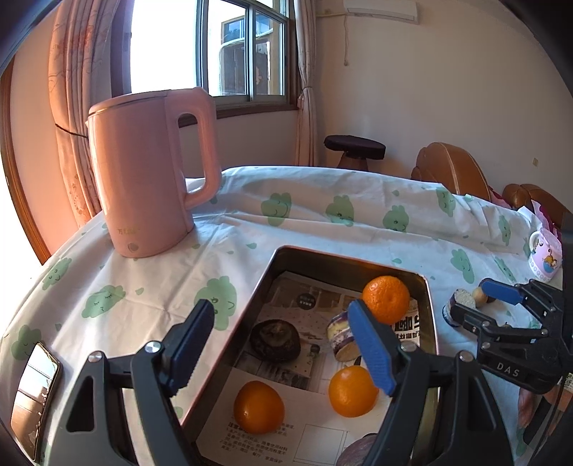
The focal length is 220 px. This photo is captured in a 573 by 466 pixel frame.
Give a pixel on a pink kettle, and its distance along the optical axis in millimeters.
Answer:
[150, 171], 222 millimeters

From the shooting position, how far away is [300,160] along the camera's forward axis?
221.6 centimetres

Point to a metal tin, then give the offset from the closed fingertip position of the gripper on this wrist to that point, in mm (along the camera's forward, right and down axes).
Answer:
[266,272], offset (50, -11, -12)

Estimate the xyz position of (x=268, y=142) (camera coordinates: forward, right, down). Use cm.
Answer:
(171.6, -9.9, -86.9)

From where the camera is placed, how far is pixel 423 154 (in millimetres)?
1495

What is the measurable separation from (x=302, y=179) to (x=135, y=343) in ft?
1.03

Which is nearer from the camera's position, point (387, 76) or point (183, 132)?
point (183, 132)

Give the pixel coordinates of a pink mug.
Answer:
(544, 260)

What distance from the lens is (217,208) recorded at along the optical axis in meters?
0.34

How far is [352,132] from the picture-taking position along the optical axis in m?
2.10

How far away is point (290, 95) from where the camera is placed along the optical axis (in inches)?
71.65

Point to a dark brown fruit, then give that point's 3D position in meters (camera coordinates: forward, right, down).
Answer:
[274,340], at (0.153, -0.004, 0.071)

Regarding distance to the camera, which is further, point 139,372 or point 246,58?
point 246,58

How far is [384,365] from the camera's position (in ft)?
0.22

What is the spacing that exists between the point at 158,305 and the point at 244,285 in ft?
0.32

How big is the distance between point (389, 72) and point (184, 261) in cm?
253.5

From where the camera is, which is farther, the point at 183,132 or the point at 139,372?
the point at 183,132

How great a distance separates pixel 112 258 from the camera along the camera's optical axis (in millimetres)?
252

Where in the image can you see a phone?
[34,390]

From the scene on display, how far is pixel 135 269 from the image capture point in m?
0.24

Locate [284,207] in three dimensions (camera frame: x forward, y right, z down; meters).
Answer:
(0.319, 0.007, -0.056)

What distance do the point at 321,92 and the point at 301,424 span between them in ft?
8.70
